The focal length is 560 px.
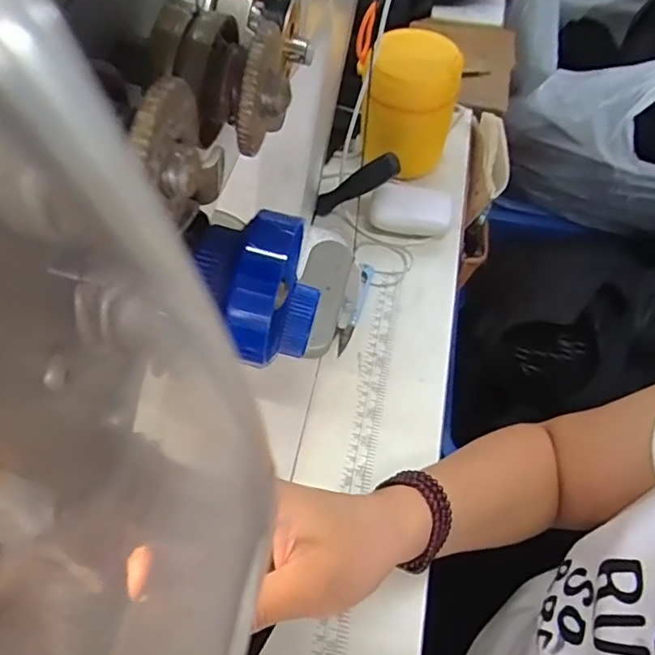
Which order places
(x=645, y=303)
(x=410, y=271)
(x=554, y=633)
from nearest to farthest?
(x=554, y=633) → (x=410, y=271) → (x=645, y=303)

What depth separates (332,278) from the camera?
0.429 metres

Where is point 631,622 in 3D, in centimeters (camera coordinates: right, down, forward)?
(14.8, 14.4, 27.2)

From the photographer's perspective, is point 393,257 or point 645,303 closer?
point 393,257

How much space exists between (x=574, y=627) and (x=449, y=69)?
1.490 feet

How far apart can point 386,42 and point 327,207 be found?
16.2 centimetres

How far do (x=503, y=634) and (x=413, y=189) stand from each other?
1.329 ft

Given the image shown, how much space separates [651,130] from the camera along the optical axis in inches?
24.10

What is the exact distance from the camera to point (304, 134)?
31.6 centimetres

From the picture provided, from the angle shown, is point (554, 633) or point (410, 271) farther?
point (410, 271)

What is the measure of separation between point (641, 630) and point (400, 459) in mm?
202

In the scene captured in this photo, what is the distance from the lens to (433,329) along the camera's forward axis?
51.6 cm

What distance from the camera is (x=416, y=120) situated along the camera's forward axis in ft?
1.799

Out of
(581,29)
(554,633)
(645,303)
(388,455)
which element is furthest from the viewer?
(581,29)

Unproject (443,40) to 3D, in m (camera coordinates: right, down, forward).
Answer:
(0.107, -0.266, 0.527)

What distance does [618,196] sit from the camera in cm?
70.3

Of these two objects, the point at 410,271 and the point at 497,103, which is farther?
the point at 497,103

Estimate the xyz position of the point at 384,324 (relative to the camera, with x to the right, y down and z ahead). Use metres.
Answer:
(0.052, -0.002, 0.515)

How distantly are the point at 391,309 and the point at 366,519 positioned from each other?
293mm

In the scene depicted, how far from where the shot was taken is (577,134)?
2.173 ft

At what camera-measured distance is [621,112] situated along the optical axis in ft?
2.000

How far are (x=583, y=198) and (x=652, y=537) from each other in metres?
0.563

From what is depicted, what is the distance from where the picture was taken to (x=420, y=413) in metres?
0.467
